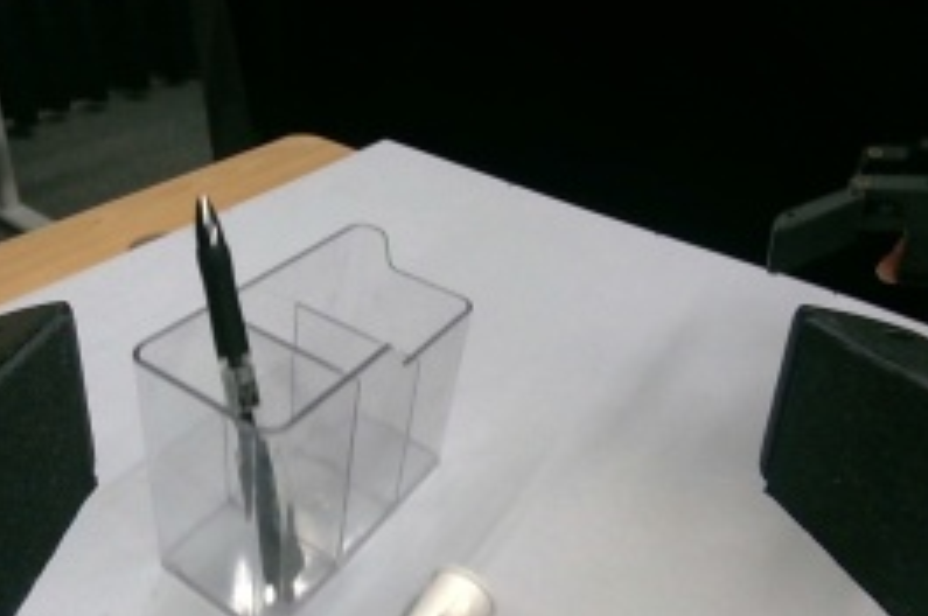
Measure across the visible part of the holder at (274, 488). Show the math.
Physical size ~ 14.8 cm
Edge pixels: (157, 543), (411, 277)
Size in the image = sqrt((411 - 157)**2 + (543 - 277)**2) = 368 px
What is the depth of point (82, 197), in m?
1.94
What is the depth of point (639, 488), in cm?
35.6
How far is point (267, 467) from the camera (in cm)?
22.5
